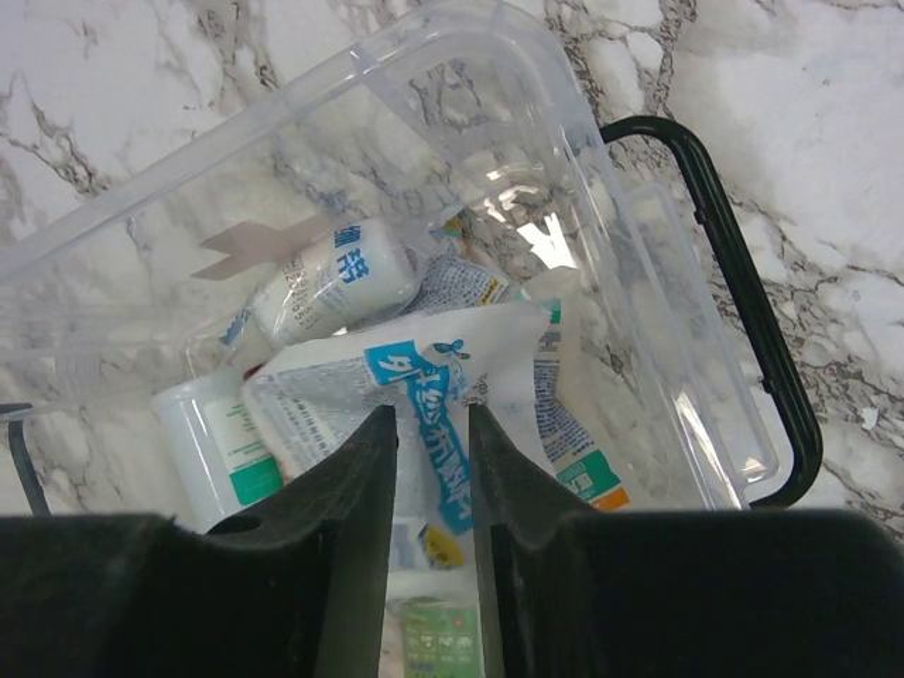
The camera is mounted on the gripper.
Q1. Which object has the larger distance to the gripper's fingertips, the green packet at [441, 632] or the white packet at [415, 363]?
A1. green packet

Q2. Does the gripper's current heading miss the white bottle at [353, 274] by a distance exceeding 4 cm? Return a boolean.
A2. False

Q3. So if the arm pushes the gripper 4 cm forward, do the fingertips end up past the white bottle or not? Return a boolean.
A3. False

